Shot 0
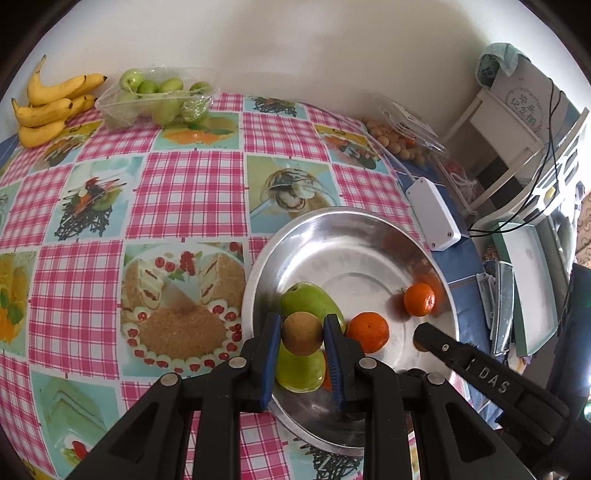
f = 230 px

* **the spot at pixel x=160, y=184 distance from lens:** 20 centimetres.
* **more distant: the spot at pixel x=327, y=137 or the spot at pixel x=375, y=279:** The spot at pixel x=327, y=137.
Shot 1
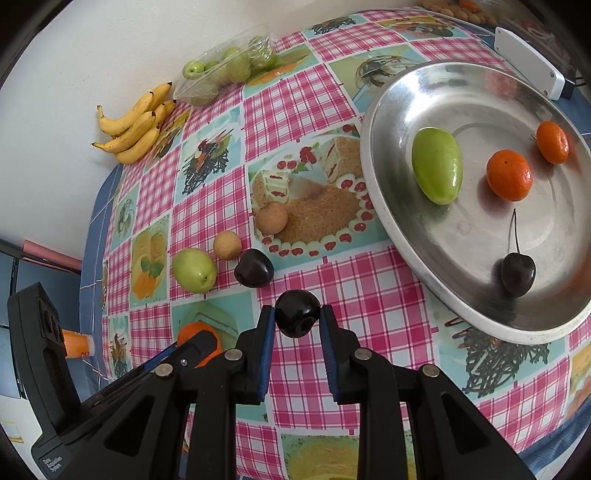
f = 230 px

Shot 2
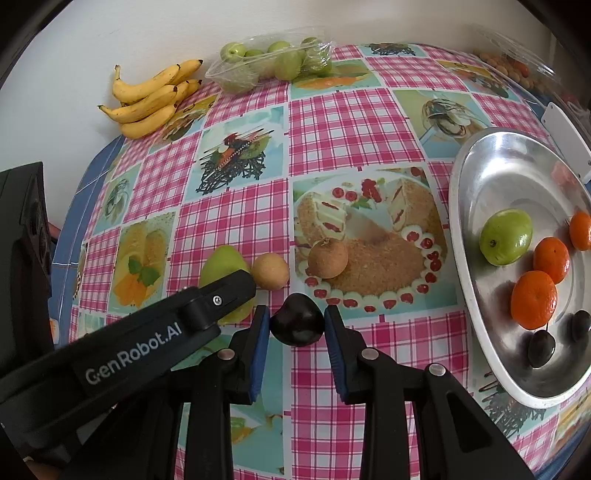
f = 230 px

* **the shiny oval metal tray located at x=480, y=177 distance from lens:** 13 centimetres.
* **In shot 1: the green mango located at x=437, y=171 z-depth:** 11 centimetres.
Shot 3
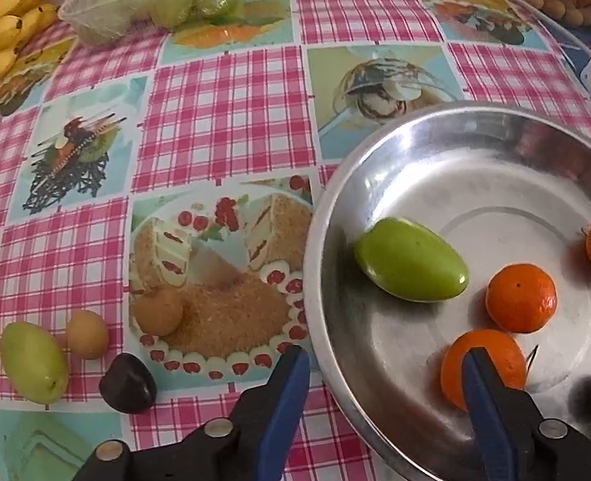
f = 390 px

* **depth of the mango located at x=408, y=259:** 17 centimetres.
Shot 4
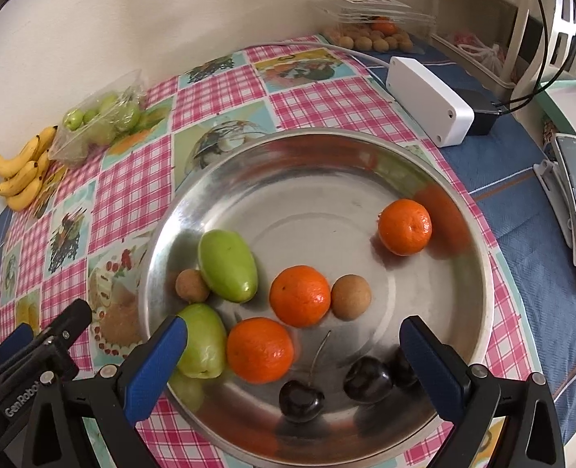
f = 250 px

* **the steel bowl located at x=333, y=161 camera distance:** 19 centimetres.
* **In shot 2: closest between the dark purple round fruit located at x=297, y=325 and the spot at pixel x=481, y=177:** The dark purple round fruit located at x=297, y=325.
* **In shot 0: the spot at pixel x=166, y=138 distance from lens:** 23 centimetres.
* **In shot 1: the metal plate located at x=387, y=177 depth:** 13 centimetres.
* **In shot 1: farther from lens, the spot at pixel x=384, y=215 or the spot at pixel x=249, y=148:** The spot at pixel x=249, y=148.
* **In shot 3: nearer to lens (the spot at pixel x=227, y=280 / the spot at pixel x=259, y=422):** The spot at pixel x=259, y=422.
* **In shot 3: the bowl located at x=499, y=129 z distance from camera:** 21 centimetres.
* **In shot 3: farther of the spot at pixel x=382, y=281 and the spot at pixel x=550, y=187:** The spot at pixel x=550, y=187.
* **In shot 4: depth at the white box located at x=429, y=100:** 19 centimetres.
